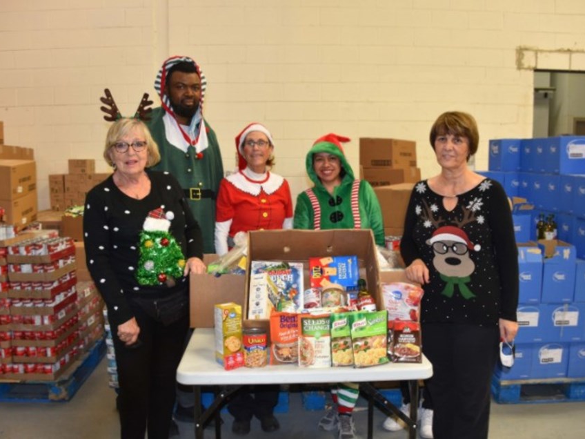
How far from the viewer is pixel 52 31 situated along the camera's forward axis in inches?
203

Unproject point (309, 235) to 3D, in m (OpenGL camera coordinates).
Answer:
(0.07, -0.06, -2.15)

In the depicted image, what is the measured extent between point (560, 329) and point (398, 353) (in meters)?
2.04

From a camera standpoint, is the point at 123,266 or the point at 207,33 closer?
the point at 123,266

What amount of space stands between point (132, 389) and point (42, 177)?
12.6 ft

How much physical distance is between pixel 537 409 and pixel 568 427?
23 cm

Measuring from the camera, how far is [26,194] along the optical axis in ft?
13.9

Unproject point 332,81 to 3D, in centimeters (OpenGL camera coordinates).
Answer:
(38, 132, -527)

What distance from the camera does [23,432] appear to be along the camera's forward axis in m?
3.01

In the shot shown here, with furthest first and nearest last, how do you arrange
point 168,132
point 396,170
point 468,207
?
point 396,170, point 168,132, point 468,207

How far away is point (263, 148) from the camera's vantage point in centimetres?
286

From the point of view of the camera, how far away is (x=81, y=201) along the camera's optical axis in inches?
202

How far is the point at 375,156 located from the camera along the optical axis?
4.85 metres

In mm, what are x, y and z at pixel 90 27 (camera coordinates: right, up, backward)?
(-1897, 1800, -5135)

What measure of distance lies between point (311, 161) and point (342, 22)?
9.18 ft

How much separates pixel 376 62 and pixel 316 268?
12.1ft

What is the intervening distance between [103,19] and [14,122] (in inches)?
52.0

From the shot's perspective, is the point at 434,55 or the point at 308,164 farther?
the point at 434,55

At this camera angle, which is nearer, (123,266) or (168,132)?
(123,266)

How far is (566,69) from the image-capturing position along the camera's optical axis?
18.1 ft

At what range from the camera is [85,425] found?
310cm

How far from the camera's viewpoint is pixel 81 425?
3.10 meters

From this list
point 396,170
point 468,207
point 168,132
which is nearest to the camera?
point 468,207
